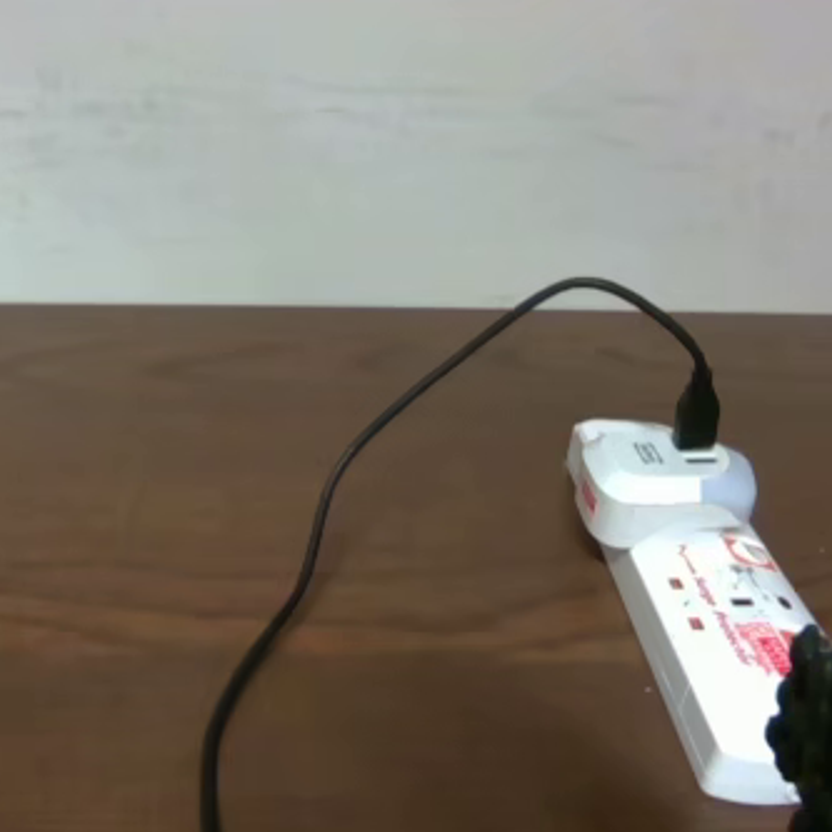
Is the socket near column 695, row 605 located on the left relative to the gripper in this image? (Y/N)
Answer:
N
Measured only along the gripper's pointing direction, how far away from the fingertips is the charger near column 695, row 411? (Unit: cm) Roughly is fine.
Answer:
24
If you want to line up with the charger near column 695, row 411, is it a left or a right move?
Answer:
right
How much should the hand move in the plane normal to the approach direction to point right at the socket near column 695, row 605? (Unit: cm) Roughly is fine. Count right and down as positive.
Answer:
13, 12
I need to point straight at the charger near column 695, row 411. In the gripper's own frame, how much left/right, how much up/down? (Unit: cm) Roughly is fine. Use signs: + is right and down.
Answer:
15, 6
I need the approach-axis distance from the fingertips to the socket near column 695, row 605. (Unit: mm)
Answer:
188
